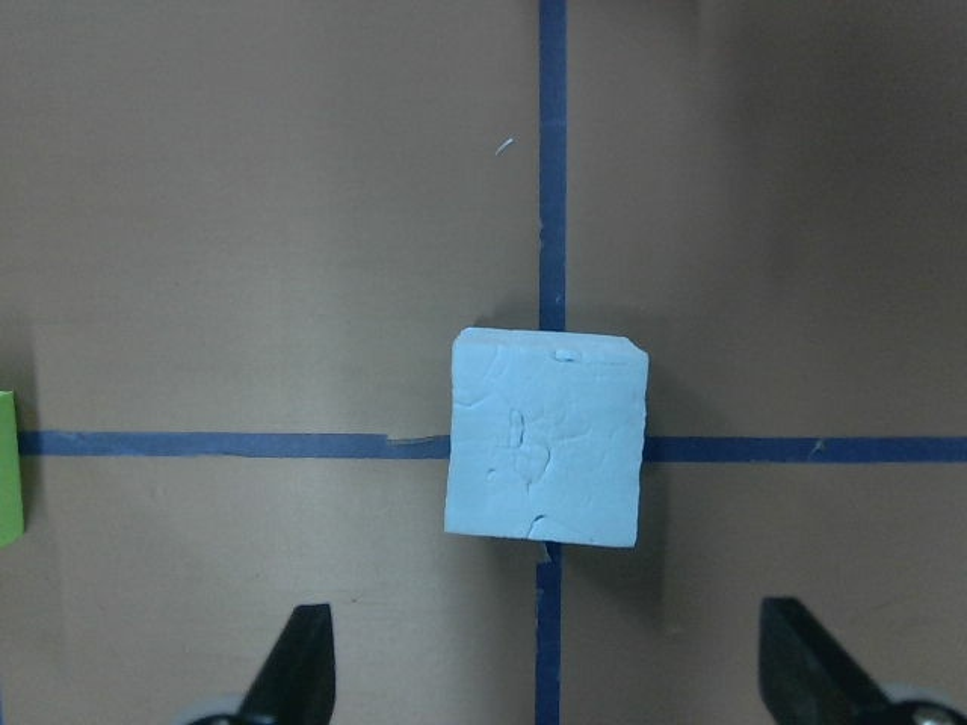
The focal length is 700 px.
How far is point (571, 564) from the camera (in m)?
0.276
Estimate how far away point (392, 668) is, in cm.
28.6
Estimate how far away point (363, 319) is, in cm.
26.8
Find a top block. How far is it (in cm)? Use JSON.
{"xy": [549, 404], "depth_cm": 20.7}
